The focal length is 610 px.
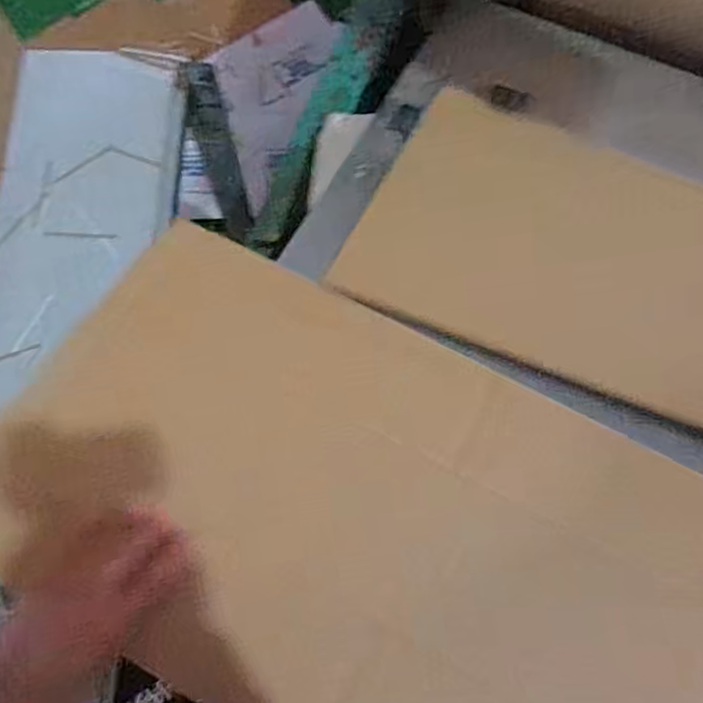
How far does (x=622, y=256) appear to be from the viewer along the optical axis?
0.648 meters

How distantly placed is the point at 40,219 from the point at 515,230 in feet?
2.342

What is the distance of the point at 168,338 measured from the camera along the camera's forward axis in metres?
0.533

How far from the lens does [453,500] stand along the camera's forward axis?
1.814 ft

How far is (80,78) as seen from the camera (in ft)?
3.362

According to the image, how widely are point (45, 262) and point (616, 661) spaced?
0.914m

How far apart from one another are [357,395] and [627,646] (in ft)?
1.025

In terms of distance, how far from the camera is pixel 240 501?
0.523 m

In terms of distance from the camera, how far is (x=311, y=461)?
55.2 centimetres

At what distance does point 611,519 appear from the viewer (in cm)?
53.8

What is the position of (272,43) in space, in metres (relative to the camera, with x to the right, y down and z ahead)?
(-0.248, -0.943, 1.977)

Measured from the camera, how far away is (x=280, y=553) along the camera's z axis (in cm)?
51.0

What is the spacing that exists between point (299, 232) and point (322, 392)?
211 millimetres

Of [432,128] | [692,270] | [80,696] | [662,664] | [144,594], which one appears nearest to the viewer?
[80,696]

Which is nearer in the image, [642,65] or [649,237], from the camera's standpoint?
[649,237]

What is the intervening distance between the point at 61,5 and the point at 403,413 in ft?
7.794

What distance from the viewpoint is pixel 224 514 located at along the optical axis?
0.515m

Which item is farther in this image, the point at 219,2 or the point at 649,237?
the point at 219,2

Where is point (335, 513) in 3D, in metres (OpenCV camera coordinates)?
(-0.014, 0.148, 0.535)

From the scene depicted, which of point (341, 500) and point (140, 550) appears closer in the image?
point (140, 550)

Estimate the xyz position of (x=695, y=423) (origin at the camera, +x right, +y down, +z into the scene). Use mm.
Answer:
(321, 71, 575)

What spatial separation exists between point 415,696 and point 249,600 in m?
0.157

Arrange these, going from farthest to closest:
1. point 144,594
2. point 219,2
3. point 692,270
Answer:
point 219,2, point 692,270, point 144,594
